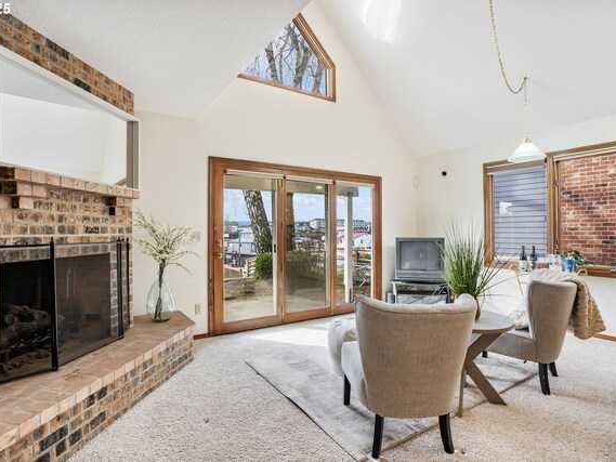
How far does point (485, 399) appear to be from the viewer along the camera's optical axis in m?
2.42

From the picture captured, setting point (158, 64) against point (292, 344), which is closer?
point (158, 64)

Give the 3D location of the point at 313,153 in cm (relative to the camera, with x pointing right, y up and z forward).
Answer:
(7, 103, 471)

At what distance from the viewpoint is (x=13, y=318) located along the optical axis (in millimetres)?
2054

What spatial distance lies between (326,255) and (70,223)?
3.12m

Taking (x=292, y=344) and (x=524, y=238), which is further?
(x=524, y=238)

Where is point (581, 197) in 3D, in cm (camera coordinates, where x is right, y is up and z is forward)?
(312, 38, 405)

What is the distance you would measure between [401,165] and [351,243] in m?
1.62

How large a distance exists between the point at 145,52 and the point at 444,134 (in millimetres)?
4172

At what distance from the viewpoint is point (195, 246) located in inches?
153

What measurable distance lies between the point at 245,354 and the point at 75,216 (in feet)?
6.13

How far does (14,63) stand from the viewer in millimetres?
2001

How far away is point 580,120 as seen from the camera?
401cm

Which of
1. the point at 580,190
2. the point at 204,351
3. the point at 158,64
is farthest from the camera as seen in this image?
the point at 580,190

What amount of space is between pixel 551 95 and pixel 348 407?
3.95 metres

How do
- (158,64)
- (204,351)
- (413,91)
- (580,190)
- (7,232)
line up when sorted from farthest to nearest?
(413,91) > (580,190) > (204,351) > (158,64) > (7,232)

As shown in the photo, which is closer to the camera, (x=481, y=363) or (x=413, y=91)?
(x=481, y=363)

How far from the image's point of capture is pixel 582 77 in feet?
11.8

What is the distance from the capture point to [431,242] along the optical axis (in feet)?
16.4

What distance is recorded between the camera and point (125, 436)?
2020mm

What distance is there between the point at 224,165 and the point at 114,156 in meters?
1.35

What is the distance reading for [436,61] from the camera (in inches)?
170

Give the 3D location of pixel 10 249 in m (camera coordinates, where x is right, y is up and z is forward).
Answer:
(-1.68, -0.10, 2.00)
